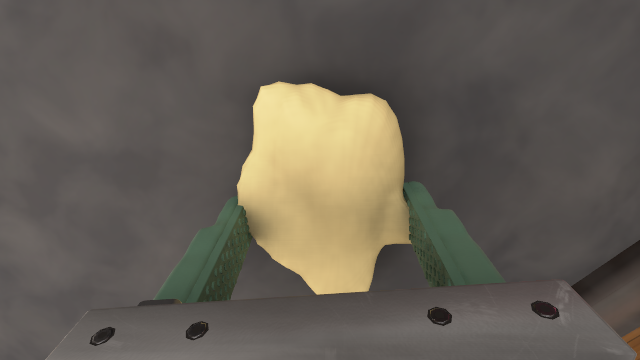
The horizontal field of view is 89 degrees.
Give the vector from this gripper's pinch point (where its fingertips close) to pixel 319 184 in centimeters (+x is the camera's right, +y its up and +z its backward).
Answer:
(-0.3, 1.1, 3.0)

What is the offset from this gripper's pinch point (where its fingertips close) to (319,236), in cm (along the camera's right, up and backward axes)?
(-0.3, -1.2, 1.6)

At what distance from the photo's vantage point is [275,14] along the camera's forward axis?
147 mm

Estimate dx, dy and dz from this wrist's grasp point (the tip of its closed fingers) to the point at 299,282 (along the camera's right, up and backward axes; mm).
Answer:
(-16, -52, -45)

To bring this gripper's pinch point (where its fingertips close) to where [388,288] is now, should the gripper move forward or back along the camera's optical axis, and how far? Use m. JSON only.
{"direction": "forward", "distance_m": 0.046}

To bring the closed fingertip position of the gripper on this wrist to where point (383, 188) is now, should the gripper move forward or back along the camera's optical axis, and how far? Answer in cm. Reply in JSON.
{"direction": "back", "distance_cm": 2.8}

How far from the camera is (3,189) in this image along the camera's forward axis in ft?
0.608

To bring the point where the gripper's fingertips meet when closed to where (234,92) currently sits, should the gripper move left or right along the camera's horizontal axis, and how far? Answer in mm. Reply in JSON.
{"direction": "left", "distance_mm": 45}

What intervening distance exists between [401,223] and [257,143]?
72mm

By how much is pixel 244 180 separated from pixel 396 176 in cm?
6.7

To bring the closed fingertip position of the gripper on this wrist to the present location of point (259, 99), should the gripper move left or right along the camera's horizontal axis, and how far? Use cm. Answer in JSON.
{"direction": "left", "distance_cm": 2.8}

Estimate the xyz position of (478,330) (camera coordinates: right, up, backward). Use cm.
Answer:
(3.0, -2.9, -6.2)

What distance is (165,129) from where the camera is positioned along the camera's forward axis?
0.170m

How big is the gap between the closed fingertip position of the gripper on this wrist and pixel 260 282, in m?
0.081

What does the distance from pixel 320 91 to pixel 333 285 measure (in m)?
0.092

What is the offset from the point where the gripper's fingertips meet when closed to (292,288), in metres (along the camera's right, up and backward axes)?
(-0.021, -0.057, -0.047)

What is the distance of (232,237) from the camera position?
0.132 metres

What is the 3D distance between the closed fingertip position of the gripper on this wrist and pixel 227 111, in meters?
0.069

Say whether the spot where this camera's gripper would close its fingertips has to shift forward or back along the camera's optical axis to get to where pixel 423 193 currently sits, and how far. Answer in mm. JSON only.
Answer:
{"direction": "back", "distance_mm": 20}

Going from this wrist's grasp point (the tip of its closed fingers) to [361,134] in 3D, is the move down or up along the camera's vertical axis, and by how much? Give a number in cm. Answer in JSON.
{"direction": "up", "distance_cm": 3.1}
